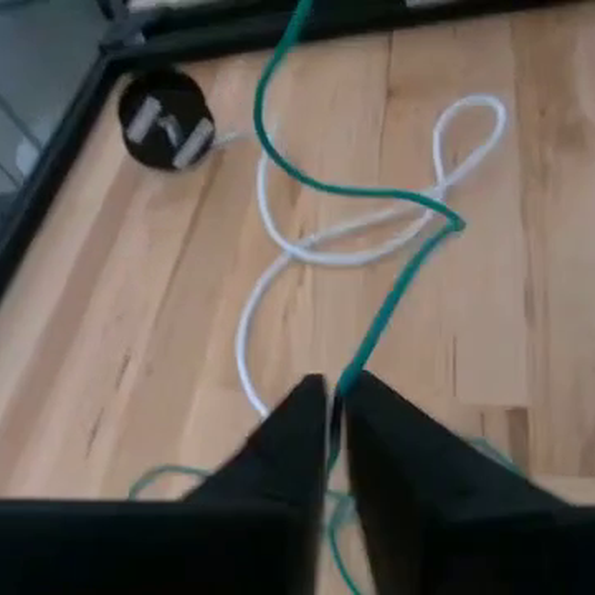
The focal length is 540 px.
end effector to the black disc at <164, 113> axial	0.307 meters
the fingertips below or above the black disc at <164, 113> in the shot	below
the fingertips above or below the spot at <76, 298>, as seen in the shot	below
